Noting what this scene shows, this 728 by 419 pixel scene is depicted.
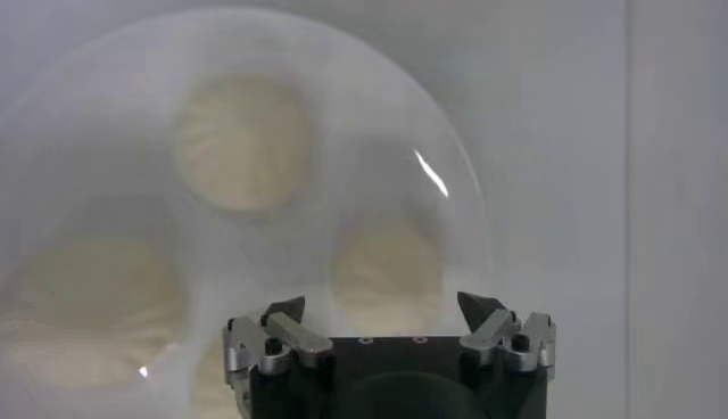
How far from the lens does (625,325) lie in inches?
14.30

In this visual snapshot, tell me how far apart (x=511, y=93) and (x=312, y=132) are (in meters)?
0.178

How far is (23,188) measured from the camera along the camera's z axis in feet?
0.640

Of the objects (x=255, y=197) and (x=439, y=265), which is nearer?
(x=255, y=197)

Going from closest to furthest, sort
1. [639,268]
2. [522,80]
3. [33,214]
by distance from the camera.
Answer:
[33,214]
[522,80]
[639,268]

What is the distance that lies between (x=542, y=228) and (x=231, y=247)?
256 millimetres

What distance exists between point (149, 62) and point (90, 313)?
0.147 m

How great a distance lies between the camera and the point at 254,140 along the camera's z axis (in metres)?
0.244

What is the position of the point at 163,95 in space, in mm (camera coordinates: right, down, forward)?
(-119, -71, 218)

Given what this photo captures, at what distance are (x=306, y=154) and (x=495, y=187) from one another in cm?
15.9

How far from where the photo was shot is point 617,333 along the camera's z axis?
0.360 metres

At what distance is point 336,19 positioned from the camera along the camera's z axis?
0.268 m

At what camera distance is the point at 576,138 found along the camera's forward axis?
1.115ft

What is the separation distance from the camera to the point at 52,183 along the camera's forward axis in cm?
20.2

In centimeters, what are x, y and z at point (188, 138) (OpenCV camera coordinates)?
(-11.0, -4.8, 22.9)

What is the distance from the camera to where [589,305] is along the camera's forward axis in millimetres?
348

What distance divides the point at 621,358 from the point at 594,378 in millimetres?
39

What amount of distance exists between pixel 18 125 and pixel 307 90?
6.07 inches

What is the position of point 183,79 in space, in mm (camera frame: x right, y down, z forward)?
(-108, -81, 219)

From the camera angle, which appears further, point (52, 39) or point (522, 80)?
point (522, 80)

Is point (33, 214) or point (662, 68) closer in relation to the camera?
point (33, 214)

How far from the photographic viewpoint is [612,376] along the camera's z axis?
0.358 meters

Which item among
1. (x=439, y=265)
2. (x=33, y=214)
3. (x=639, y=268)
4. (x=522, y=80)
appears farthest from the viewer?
(x=639, y=268)
